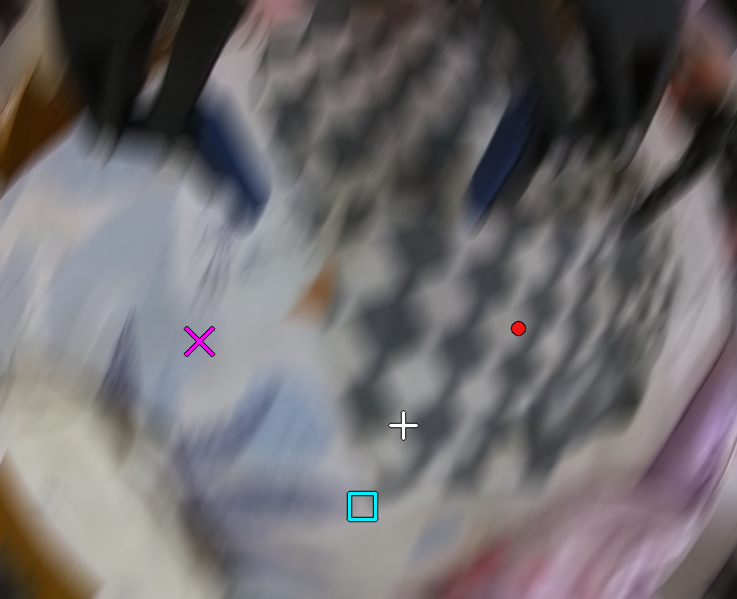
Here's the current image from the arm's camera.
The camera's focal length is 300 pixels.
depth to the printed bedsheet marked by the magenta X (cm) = 22.2
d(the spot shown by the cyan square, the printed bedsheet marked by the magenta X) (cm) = 22.4
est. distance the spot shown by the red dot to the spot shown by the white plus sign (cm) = 12.9
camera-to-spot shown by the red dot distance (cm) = 23.7
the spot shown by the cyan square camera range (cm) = 25.0
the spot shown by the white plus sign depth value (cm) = 23.0
